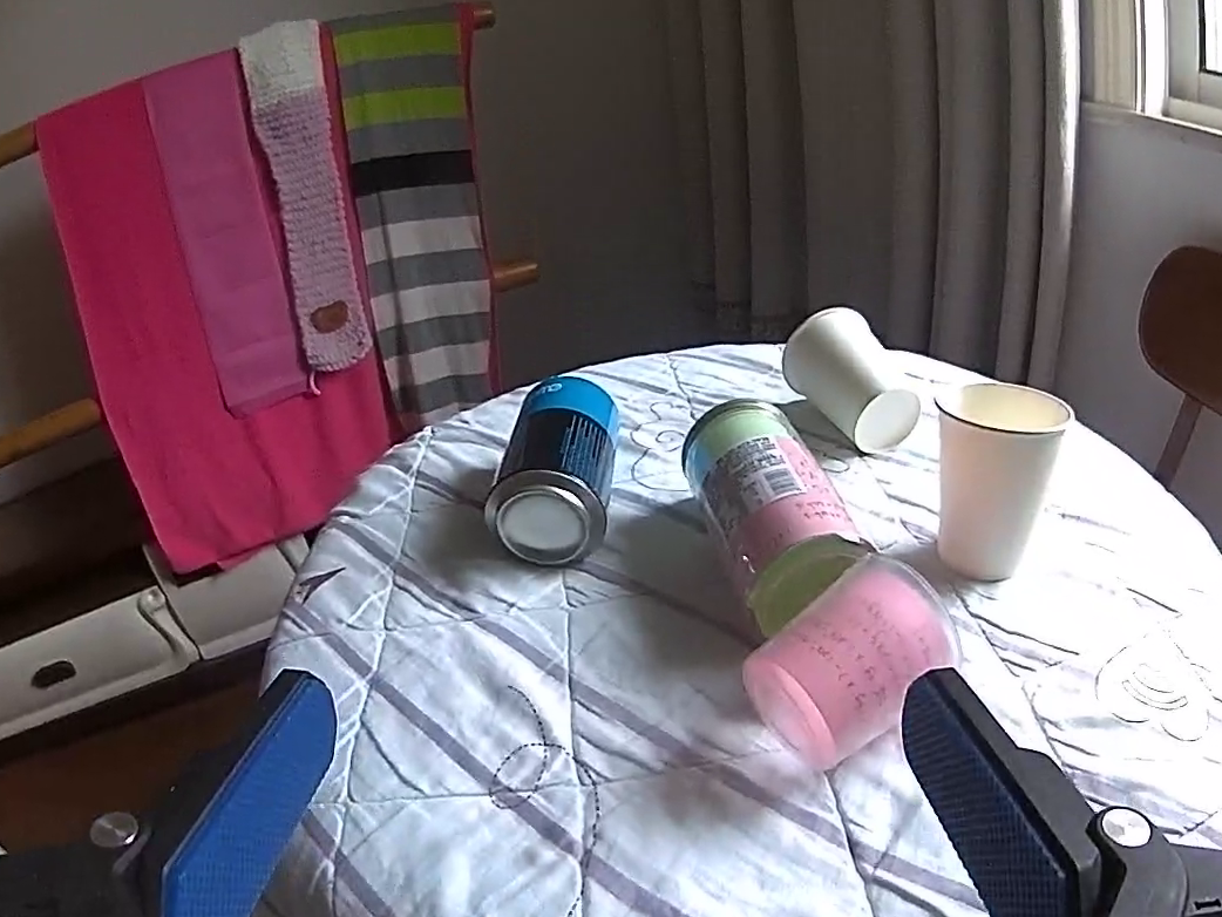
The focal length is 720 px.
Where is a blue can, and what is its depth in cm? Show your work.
Location: (548, 501)
Edges: (506, 451), (610, 490)
Span in the image = √((610 − 506)² + (490 − 451)²) = 111 px
Real span ≈ 6.0 cm
Depth = focal length × real span / span in the image = 720 × 6.0 / 111 = 38.9 cm
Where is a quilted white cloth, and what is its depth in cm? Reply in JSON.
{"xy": [561, 871], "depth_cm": 23.4}
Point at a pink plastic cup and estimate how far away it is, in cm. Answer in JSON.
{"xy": [828, 681], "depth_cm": 24.0}
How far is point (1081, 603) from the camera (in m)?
0.31
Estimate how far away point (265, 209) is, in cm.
96.2
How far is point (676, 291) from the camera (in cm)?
172.7
